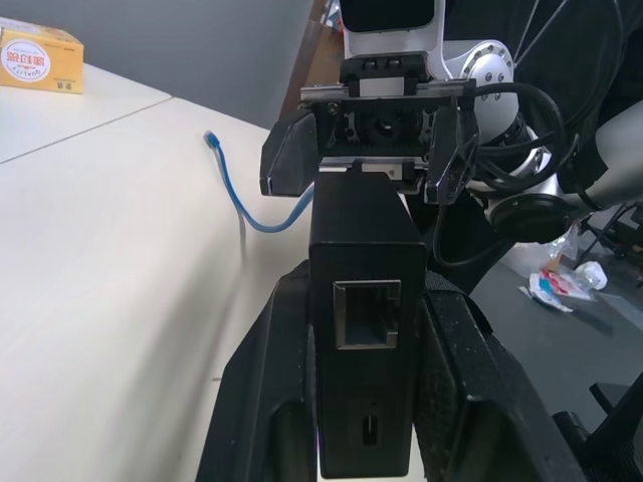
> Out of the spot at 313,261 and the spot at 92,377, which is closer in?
The spot at 313,261
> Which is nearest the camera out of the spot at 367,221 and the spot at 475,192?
The spot at 367,221
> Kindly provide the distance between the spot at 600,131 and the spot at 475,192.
113 millimeters
